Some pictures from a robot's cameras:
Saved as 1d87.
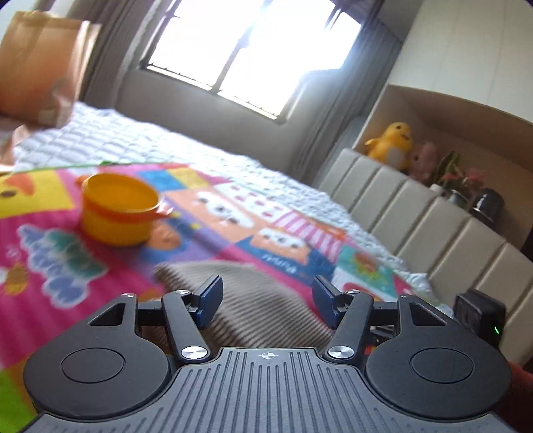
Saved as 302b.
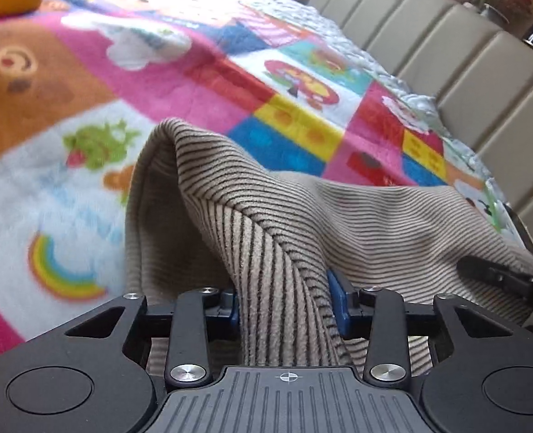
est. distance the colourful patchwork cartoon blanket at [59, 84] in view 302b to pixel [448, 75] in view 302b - 0.89 metres
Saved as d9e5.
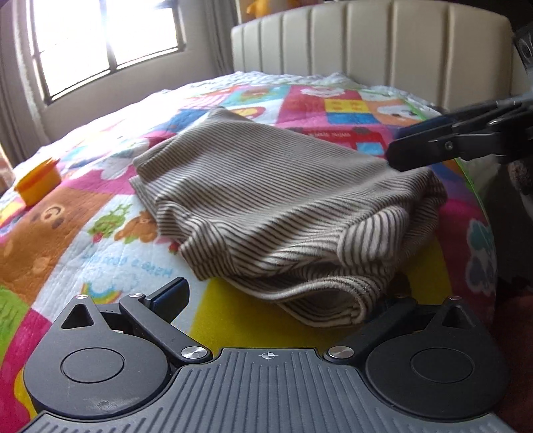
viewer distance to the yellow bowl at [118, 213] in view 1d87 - 0.27 metres
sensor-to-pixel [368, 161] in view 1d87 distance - 1.24 metres
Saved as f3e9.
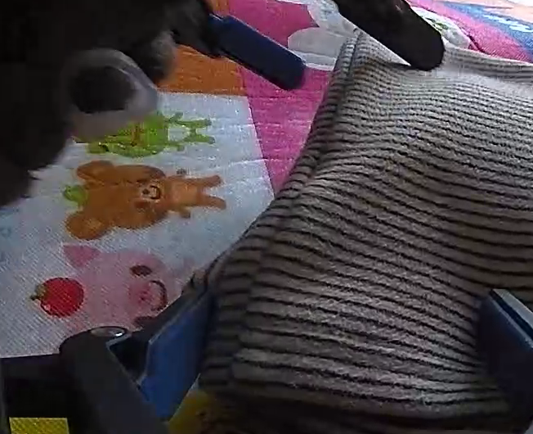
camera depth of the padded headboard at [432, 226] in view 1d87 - 0.83 metres
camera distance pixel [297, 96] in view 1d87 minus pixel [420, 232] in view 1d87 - 1.13 metres
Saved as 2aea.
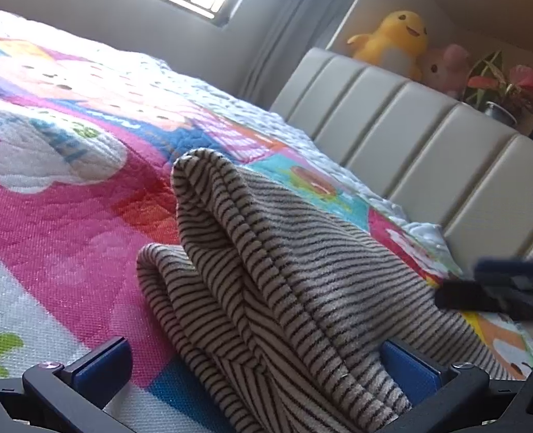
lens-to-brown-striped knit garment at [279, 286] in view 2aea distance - 0.13 metres
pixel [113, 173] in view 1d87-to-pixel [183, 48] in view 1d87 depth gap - 1.26 metres
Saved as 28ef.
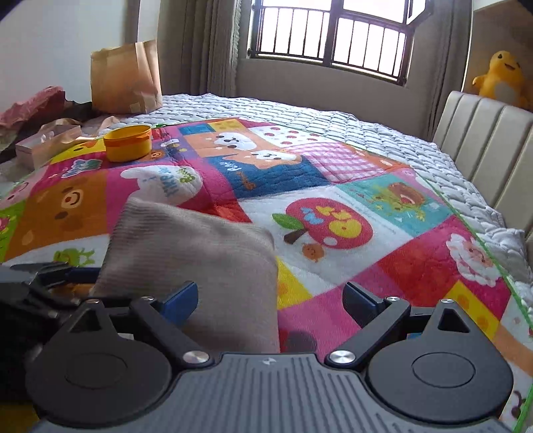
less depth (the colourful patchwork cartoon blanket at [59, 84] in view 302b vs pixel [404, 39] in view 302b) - the colourful patchwork cartoon blanket at [59, 84] in view 302b
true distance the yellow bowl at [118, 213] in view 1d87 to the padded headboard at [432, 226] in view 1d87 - 1.01 metres
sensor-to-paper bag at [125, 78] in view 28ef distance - 0.76 metres
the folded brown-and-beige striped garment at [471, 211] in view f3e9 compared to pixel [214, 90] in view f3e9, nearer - the folded brown-and-beige striped garment at [471, 211] in view f3e9
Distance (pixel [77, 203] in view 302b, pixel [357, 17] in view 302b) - 1.22 metres
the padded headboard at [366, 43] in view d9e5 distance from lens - 0.61 metres
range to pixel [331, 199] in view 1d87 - 1.37 metres
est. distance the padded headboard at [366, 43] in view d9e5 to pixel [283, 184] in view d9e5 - 0.74 metres
